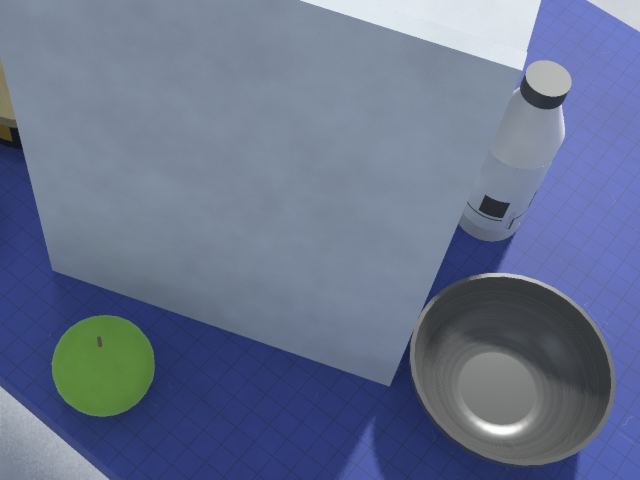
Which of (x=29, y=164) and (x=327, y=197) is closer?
(x=327, y=197)

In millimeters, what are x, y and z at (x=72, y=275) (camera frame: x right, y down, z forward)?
(-174, 25, 699)

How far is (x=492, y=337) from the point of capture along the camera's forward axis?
0.706 meters

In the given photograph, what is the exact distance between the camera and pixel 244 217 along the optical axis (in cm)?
56.5

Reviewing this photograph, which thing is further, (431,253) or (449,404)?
(449,404)

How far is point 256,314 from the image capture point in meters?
0.658

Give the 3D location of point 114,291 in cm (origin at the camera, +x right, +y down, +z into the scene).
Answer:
(-14.4, 3.6, 69.8)

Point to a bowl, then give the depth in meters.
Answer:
(511, 370), 0.695 meters

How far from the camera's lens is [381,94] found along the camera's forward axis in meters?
0.446

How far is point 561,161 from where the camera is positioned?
2.633 ft

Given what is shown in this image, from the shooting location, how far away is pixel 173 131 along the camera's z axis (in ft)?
1.703

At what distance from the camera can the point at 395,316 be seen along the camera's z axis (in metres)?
0.603

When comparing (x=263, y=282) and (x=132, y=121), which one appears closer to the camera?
(x=132, y=121)

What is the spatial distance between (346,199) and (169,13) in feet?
0.446

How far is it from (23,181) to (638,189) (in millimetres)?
478

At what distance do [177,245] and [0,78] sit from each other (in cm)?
23.1

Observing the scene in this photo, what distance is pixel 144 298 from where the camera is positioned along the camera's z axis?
0.692 m

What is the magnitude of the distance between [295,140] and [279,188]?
45 millimetres
